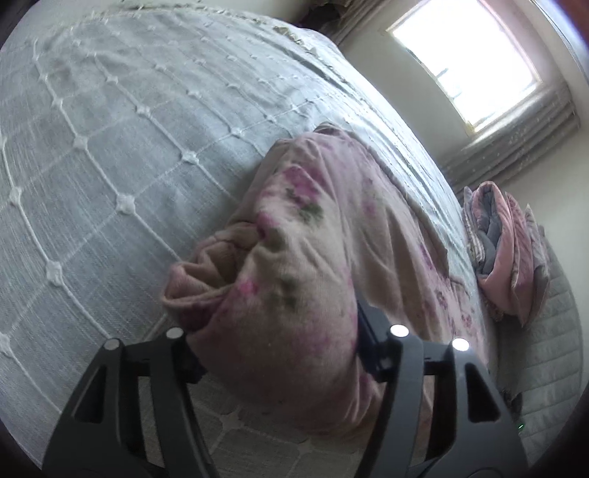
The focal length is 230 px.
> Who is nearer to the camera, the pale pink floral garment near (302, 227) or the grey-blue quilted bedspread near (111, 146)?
Pretty sure it's the pale pink floral garment.
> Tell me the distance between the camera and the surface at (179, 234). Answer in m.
Depth: 0.141 m.
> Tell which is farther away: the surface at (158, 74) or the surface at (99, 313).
The surface at (158, 74) is the farther one.
